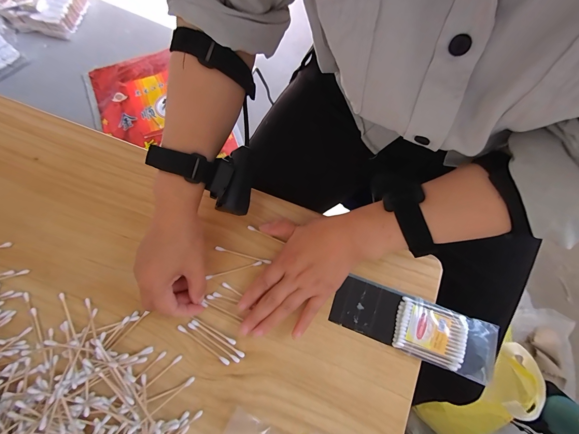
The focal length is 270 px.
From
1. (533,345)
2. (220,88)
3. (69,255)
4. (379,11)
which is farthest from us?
(533,345)

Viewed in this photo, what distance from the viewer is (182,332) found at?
313 millimetres

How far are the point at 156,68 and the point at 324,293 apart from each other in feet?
3.69

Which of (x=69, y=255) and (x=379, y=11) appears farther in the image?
(x=69, y=255)

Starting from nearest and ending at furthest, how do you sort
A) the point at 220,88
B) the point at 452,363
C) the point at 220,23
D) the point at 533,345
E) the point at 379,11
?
the point at 379,11
the point at 220,23
the point at 220,88
the point at 452,363
the point at 533,345

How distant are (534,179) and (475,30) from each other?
0.378 ft

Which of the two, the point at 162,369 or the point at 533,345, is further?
the point at 533,345

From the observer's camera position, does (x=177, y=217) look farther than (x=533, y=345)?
No

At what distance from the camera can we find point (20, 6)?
3.339 ft

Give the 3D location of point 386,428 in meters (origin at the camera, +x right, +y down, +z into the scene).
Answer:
(0.102, 0.223, 0.288)

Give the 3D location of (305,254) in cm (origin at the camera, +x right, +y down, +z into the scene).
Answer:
(1.7, 4.1, 29.5)

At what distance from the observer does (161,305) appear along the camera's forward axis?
0.28 meters

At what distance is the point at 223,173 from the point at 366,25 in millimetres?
169

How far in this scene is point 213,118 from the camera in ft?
0.87

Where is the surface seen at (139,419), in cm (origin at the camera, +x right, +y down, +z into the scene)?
(-15.5, 21.0, 28.3)

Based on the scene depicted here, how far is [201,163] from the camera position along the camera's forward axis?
26.5cm

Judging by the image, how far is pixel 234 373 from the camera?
0.30m

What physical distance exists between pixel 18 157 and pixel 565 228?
1.975ft

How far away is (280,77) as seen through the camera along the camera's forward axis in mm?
582

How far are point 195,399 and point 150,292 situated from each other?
131mm

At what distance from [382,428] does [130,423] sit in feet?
0.86

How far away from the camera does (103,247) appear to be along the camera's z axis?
34.5cm

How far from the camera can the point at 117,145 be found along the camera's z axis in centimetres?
38.4
